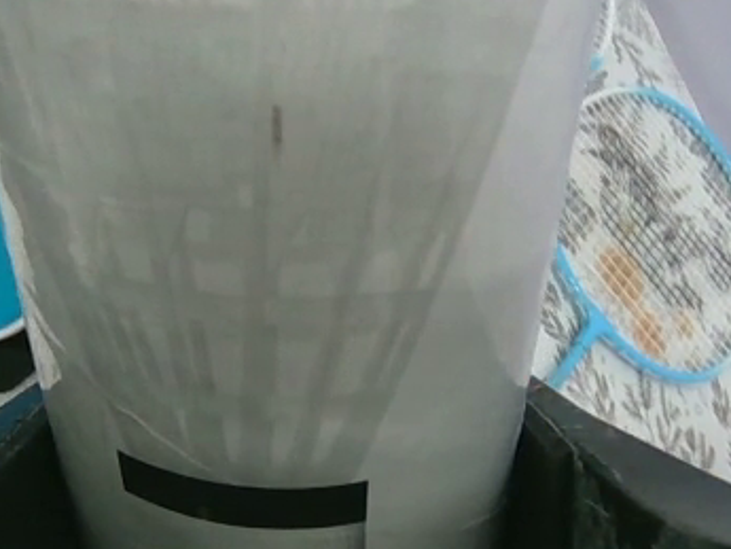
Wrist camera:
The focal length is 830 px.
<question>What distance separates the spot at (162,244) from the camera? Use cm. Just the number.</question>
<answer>7.1</answer>
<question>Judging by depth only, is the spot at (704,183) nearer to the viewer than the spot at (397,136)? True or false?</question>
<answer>false</answer>
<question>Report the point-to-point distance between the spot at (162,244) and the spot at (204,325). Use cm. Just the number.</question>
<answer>0.9</answer>
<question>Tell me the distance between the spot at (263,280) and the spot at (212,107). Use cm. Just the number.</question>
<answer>1.6</answer>
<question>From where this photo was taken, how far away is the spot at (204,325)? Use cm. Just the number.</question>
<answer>7.4</answer>
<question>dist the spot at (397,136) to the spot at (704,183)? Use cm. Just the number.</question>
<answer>62.8</answer>
